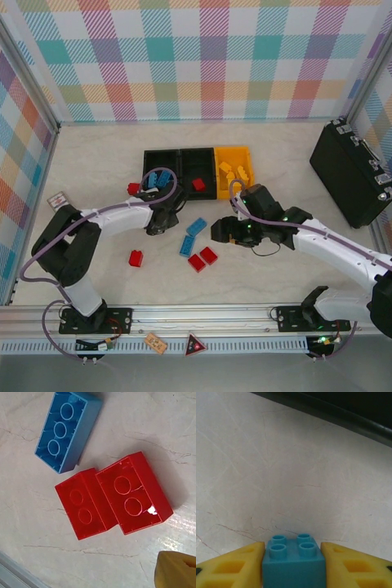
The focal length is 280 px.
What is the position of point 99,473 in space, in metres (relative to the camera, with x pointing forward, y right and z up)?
(0.200, 0.001, 0.012)

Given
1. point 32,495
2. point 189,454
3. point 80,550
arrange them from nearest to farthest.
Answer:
point 189,454 → point 80,550 → point 32,495

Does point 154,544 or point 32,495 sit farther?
point 32,495

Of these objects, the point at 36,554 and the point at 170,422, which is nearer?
the point at 170,422

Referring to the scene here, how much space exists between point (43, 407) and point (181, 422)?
0.410 feet

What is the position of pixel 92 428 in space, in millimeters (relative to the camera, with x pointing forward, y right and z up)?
(221, -5, 50)

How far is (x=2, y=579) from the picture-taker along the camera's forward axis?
349 mm

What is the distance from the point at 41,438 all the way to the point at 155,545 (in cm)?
12.2

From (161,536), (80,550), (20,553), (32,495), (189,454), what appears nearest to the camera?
(189,454)

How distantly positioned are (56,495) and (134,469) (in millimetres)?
102

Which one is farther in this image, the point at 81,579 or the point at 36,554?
the point at 36,554

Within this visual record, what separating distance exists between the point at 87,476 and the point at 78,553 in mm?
86

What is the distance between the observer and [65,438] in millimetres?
215

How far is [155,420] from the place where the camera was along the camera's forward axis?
192mm

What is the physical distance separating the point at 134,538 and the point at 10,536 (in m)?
0.160

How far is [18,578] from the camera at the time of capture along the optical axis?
32.7 cm

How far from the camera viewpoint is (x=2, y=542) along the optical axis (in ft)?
1.085

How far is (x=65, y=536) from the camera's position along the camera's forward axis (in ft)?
0.875

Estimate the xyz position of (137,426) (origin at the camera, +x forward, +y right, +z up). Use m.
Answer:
(0.200, 0.028, 0.046)

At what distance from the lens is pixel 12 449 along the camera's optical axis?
28.2 centimetres

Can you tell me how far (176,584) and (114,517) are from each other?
5.16 inches

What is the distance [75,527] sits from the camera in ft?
0.742

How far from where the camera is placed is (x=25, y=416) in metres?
0.259
